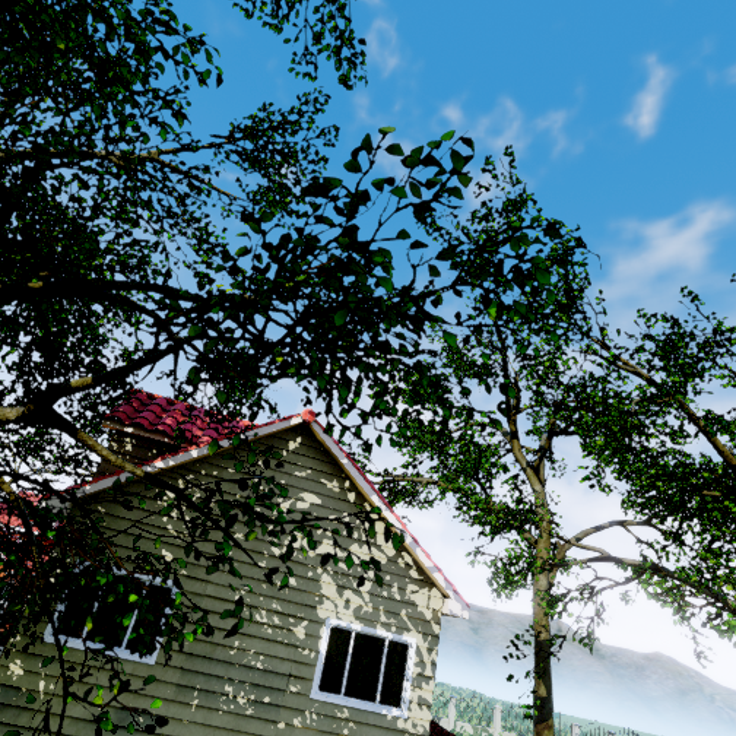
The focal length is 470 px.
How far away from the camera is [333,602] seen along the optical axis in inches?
384

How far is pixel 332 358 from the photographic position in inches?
151

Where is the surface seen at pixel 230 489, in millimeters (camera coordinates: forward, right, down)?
(10024, -3018, 2663)

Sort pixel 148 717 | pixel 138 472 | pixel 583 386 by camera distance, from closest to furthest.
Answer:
pixel 138 472
pixel 148 717
pixel 583 386

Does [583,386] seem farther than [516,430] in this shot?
No

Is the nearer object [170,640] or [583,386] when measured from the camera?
[170,640]

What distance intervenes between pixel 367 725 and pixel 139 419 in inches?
308

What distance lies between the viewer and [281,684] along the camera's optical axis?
8888 millimetres

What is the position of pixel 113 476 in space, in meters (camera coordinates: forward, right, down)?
(9.21, -5.16, 2.21)

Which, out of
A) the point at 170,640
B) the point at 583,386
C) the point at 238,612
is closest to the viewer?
the point at 238,612

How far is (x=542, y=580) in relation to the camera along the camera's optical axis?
2800 centimetres

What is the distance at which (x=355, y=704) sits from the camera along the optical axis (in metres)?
9.11

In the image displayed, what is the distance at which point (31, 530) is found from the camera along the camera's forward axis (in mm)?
3686

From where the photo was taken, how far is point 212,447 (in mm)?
3679

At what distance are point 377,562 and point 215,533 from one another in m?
7.32

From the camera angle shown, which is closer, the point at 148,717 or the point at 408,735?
the point at 148,717

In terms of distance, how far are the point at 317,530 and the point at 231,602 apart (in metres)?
2.20

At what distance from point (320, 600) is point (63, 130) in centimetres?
909

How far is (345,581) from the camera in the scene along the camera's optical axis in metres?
9.97

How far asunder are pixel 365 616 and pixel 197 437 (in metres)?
5.40

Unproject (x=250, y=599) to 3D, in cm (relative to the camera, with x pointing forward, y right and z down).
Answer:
(931, -239, 468)

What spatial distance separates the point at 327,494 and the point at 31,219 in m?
8.32

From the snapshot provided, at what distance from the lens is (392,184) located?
268 cm
